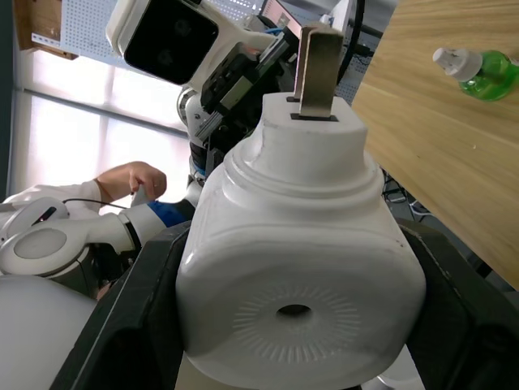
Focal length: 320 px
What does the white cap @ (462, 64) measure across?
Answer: ~3.7 cm
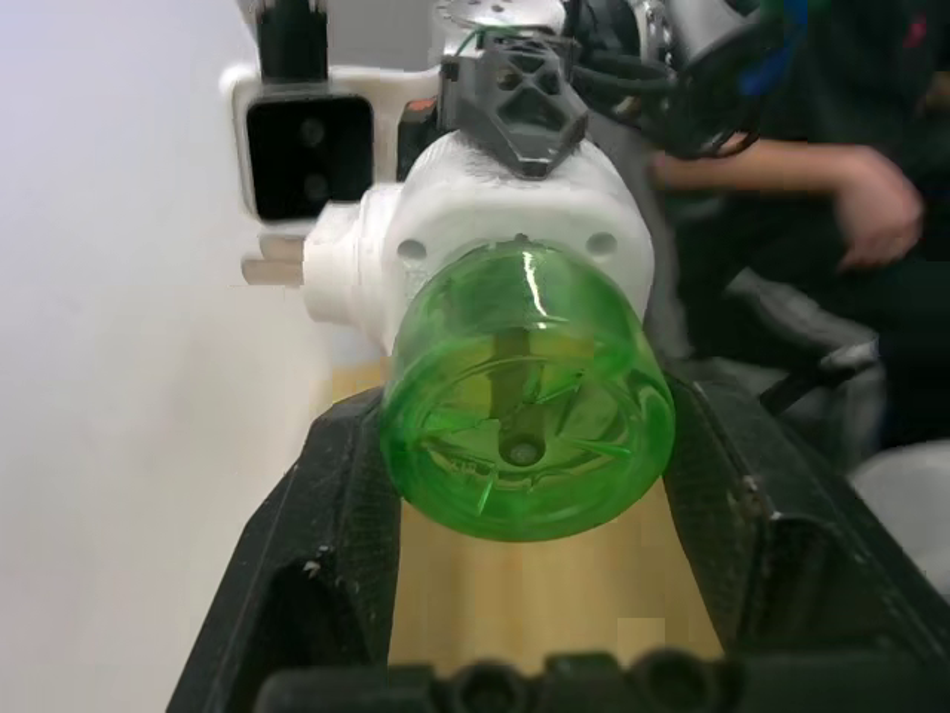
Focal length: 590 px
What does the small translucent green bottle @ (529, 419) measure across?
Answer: ~4.0 cm
